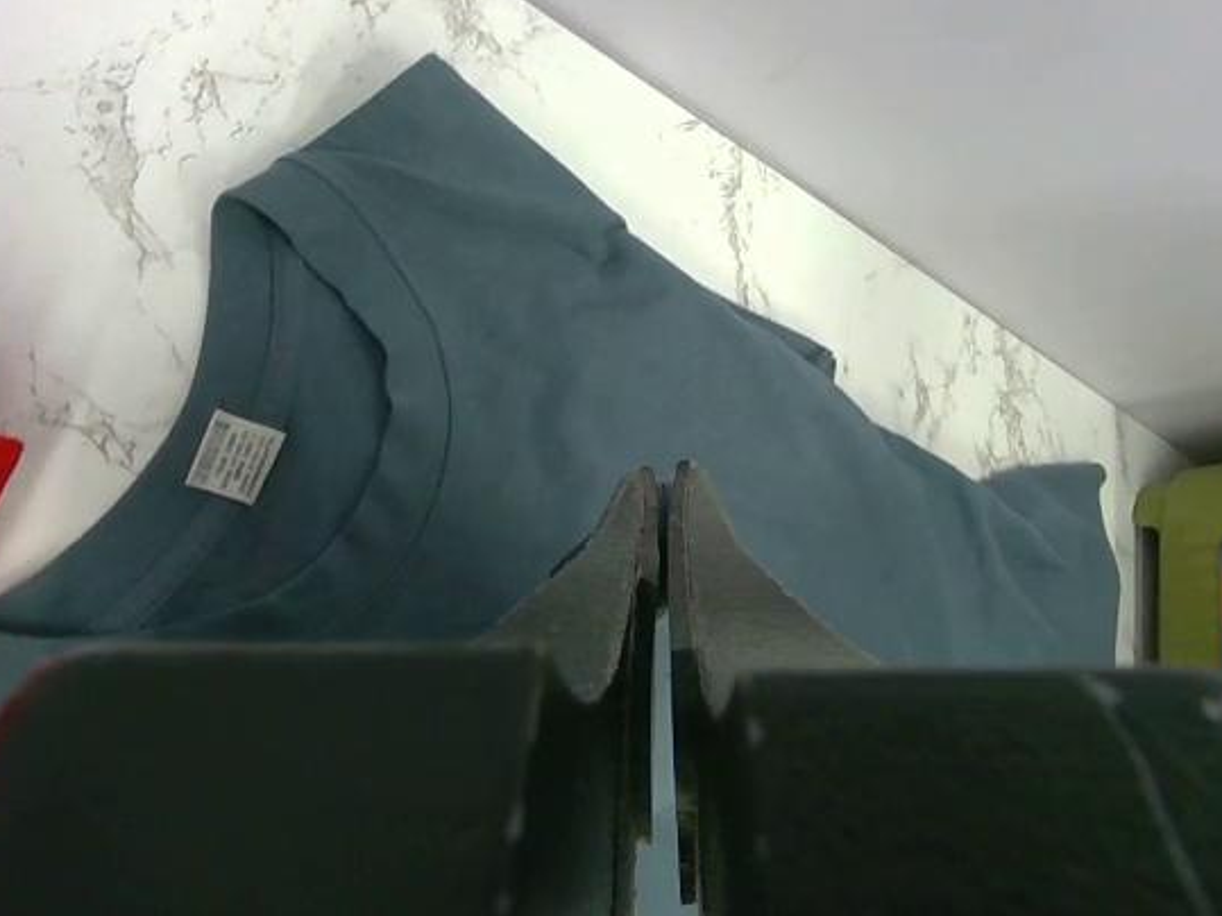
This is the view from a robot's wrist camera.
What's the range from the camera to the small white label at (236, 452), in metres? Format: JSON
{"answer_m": 0.297}
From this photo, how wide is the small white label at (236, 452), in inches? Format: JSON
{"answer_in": 0.9}
